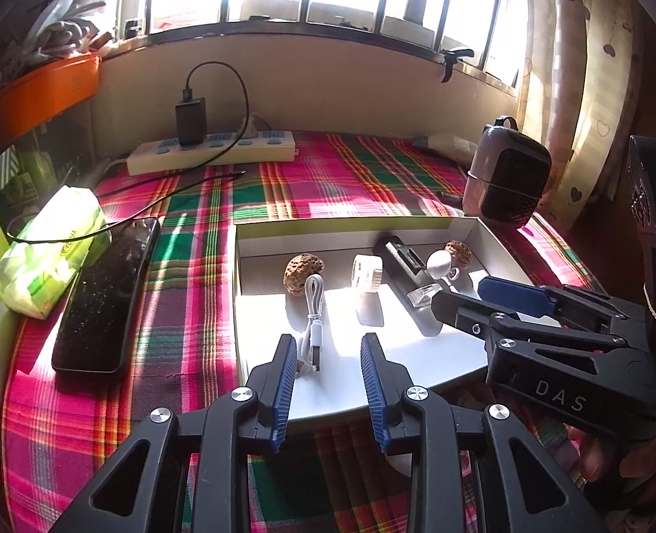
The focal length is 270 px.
What is the depth value of point column 162, row 211? Measure in inches.
10.1 in
Of the two, point column 165, row 231 and point column 368, row 488, which is closest to the camera?
Point column 368, row 488
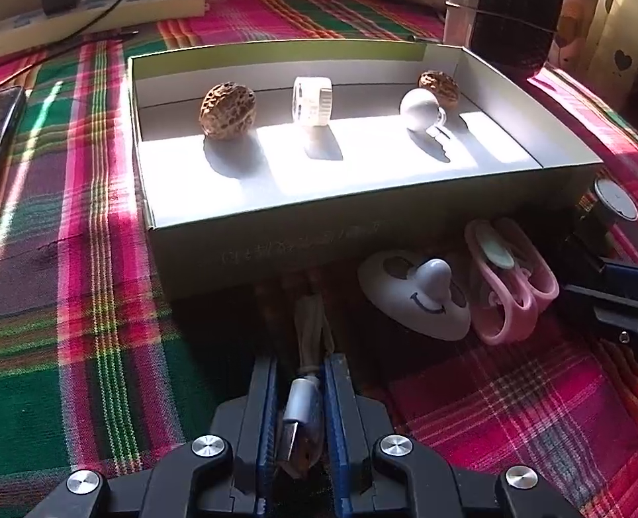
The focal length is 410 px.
What is the depth value of point column 190, row 364? Measure in inches.
5.0 in
Of the two, point column 552, row 99 and point column 372, row 168, which is closest to the camera?
Point column 372, row 168
